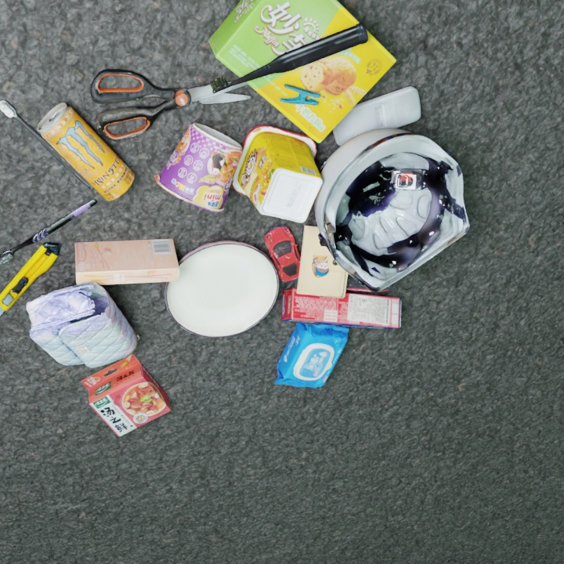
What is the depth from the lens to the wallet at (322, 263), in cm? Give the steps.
Edges: (316, 226), (316, 296)
Physical span parallel to the image plane ≈ 11.5 cm
Apparent span = 296 − 226 = 70 px
Focal length ≈ 720 px
Distance = focal length × physical span / apparent span = 720 × 11.5 / 70 = 118.3 cm
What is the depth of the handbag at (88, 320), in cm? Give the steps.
Edges: (29, 335), (137, 335)
Physical span parallel to the image plane ≈ 17.1 cm
Apparent span = 137 − 29 = 108 px
Distance = focal length × physical span / apparent span = 720 × 17.1 / 108 = 114.0 cm
